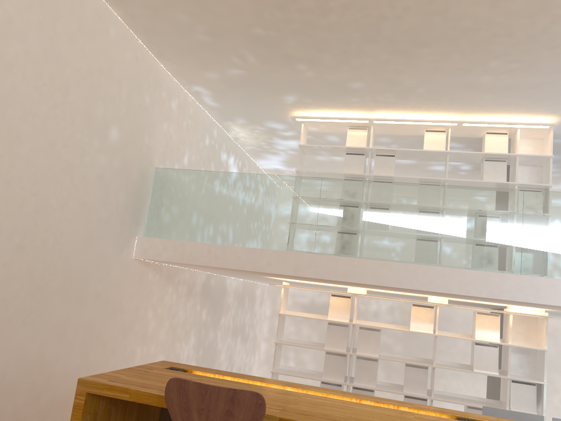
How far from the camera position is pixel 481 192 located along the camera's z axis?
14.4 ft

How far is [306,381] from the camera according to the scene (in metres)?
9.50

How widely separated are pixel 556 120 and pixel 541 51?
60.7 inches

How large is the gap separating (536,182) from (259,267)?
3.42 meters

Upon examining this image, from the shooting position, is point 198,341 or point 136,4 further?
point 198,341

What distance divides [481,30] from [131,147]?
3.32 meters

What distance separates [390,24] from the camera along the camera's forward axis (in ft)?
13.3

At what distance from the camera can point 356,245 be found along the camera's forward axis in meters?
4.56

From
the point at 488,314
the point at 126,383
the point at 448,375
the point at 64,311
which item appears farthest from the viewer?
the point at 448,375

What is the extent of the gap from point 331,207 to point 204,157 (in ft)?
7.96

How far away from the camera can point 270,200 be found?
485 cm

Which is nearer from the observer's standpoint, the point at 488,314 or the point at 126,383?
the point at 126,383

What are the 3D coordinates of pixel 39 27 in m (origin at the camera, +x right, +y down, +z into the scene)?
(-1.74, -1.32, 3.51)

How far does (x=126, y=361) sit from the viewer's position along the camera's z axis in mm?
4984

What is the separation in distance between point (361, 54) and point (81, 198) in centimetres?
281

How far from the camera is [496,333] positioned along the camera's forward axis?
519 cm

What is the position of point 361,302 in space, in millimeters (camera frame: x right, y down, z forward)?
(1587, 1814, 9544)

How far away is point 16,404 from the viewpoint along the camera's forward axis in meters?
3.57

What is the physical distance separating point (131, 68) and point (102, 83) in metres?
0.50

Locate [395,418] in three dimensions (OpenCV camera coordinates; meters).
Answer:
(0.47, 0.85, 1.99)

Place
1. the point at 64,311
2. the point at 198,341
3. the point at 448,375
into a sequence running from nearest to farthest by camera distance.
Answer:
the point at 64,311 < the point at 198,341 < the point at 448,375

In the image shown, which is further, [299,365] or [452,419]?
[299,365]

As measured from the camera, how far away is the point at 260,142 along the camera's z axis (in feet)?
24.5
